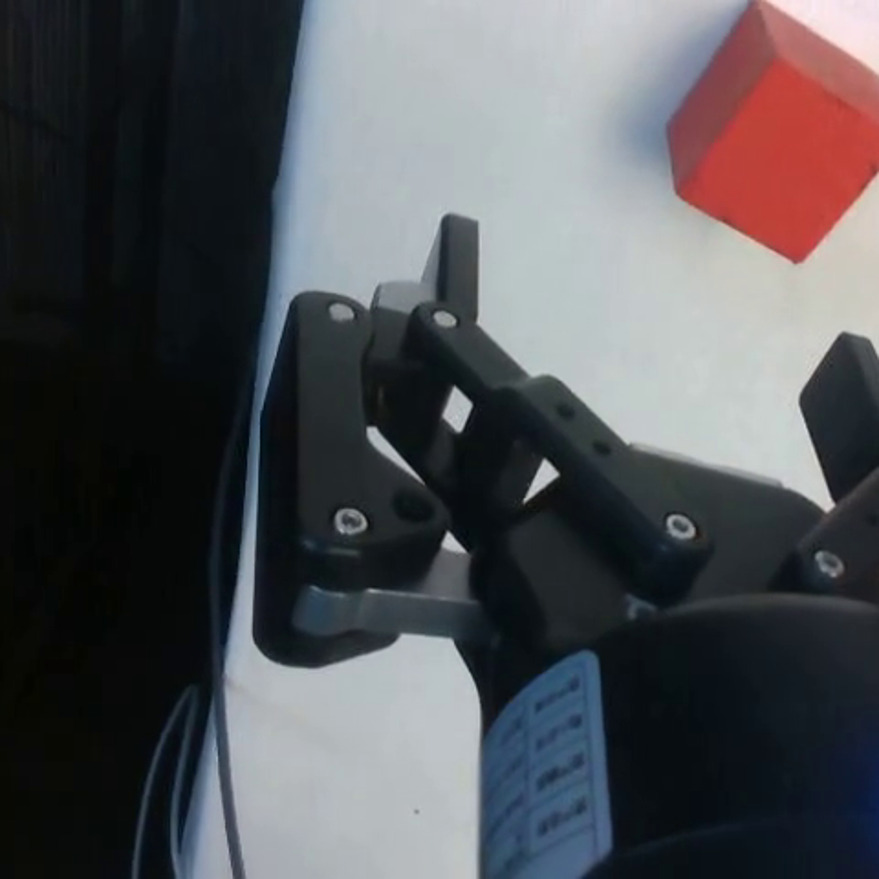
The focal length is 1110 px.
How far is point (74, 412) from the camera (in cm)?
140.2
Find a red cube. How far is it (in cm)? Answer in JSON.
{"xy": [788, 127], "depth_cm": 32.1}
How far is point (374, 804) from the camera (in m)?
0.65
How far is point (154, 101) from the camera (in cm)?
112.1
